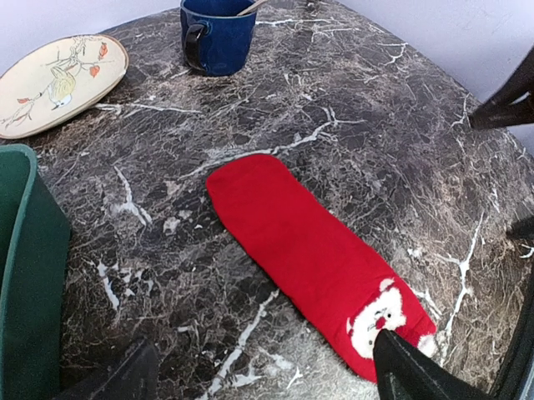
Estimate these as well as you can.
Is the socks to the right of the tool center point of the end effector? Yes.
Moving the gripper left: does that take it toward the cream oval plate seen at (58, 79)? Yes.
Quick check: is the green compartment tray seen at (25, 276) more than 58 millimeters away from the fingertips on the gripper, as the crow flies? Yes.
gripper right or left of the dark blue mug? right
To reach where the green compartment tray seen at (25, 276) sits, must the dark blue mug move closer to the camera or farther from the camera? closer
If the robot picked up the socks and carried it to the green compartment tray seen at (25, 276), would that object end up farther from the camera or closer to it than where it started? closer
